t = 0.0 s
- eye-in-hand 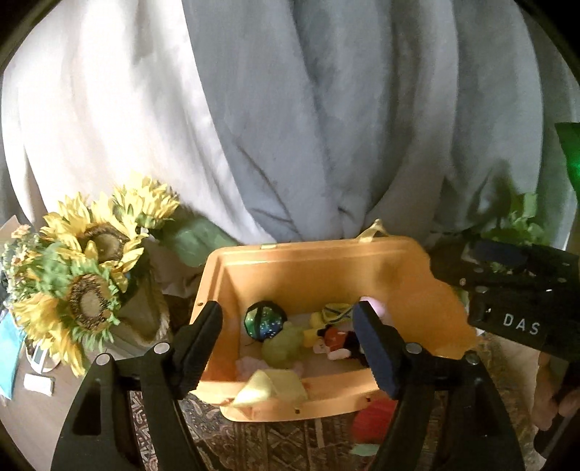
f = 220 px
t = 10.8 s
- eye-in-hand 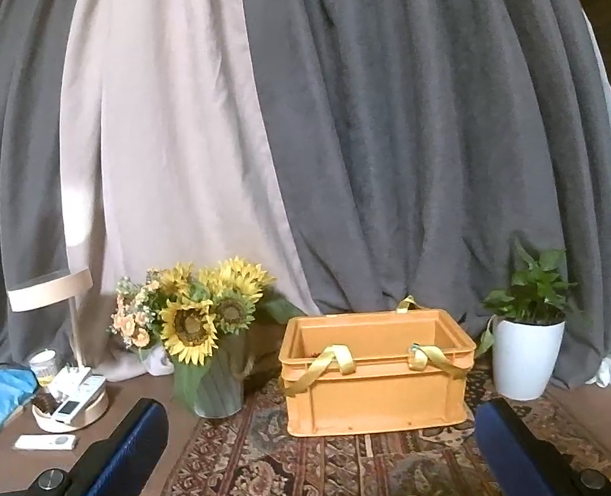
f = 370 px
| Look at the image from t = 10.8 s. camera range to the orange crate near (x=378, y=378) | 508 mm |
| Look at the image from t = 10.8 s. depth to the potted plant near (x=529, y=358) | 528 mm |
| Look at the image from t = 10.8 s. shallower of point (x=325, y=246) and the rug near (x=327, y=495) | The rug near (x=327, y=495) |
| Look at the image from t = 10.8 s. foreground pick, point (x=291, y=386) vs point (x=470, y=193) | Point (x=291, y=386) |
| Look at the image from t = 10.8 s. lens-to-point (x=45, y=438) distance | 500 mm |
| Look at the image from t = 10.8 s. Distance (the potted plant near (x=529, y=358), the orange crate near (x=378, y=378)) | 275 mm |
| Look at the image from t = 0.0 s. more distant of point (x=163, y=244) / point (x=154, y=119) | Point (x=163, y=244) |
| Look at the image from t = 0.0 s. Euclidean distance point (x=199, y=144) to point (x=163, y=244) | 150 mm |
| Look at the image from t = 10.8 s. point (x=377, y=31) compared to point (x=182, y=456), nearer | Point (x=182, y=456) |
